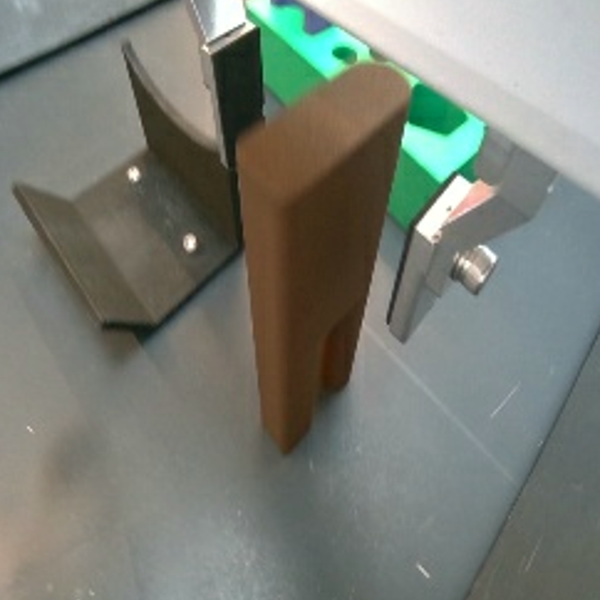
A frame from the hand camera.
> Check whether pixel (x=454, y=16) lies at a greater depth than the board at (x=283, y=55). Reply YES or NO.
NO
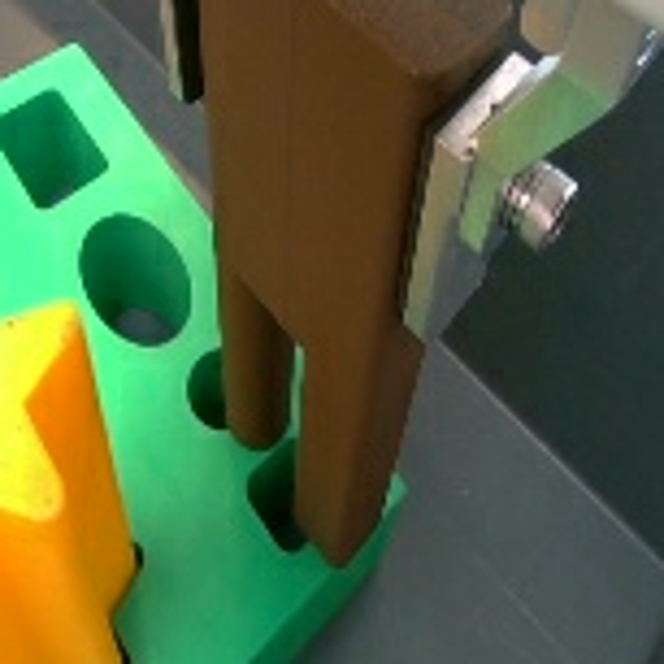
> Check whether pixel (x=366, y=197) lies at a greater depth than pixel (x=288, y=210). Reply YES or NO.
NO
